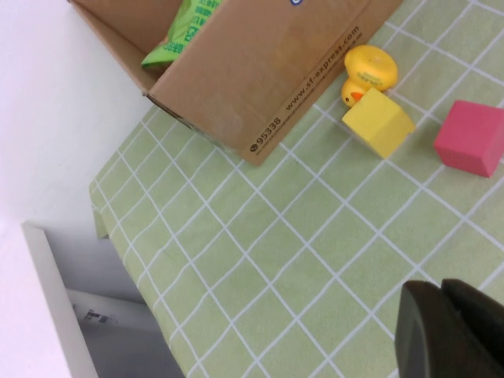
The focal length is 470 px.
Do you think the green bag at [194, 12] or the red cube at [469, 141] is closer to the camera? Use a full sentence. In this photo, of the green bag at [194, 12] and the red cube at [469, 141], the one closer to the camera is the red cube.
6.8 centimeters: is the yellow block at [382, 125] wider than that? No
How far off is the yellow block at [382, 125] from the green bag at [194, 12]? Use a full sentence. The distance from the green bag at [194, 12] to the yellow block at [382, 125] is 19.2 centimeters.
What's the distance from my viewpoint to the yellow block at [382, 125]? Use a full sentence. The depth of the yellow block at [382, 125] is 37.7 centimeters.
